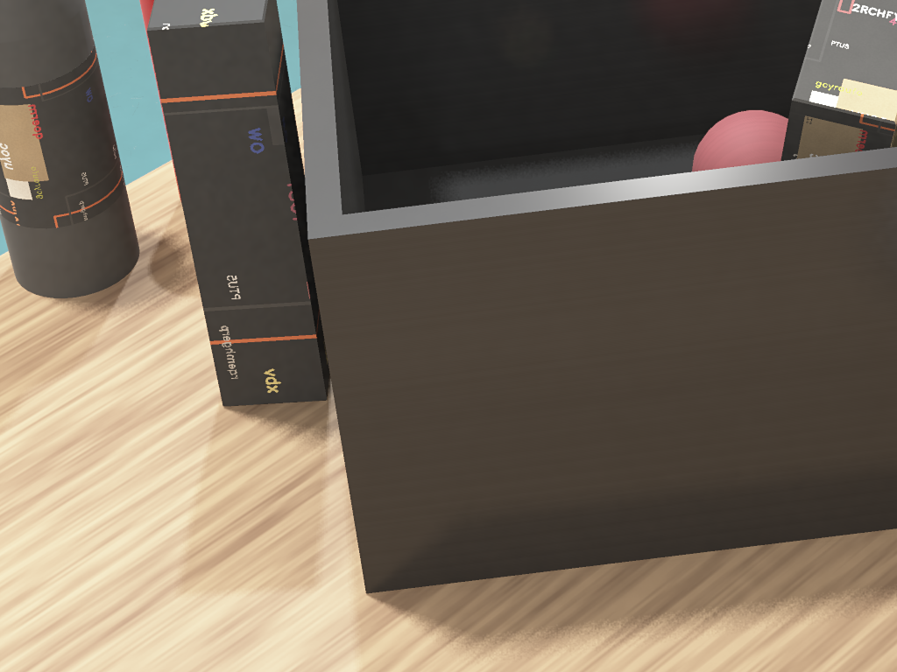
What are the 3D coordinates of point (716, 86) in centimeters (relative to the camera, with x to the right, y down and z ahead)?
(12.9, -12.0, 110.1)

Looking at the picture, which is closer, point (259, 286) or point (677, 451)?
point (677, 451)

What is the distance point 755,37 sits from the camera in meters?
1.086

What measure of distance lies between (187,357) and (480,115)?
0.192m

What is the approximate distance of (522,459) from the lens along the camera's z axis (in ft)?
2.804

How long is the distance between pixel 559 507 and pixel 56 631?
20.2 centimetres

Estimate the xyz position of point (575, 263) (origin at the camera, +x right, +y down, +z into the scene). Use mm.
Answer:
(44, -25, 801)

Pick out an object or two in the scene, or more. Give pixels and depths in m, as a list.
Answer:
- box (242,194): 0.921 m

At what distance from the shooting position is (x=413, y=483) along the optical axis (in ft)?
2.814

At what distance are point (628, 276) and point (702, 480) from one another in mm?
103

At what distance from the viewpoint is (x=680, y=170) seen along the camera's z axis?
109.4 cm

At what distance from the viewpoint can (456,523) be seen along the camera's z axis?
34.32 inches

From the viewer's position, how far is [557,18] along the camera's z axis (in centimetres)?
107.1

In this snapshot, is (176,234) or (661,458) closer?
(661,458)

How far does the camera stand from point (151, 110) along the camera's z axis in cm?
299.3

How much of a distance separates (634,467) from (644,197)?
0.122 m

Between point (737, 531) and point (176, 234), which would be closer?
point (737, 531)

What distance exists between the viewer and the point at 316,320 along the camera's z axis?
96.9cm
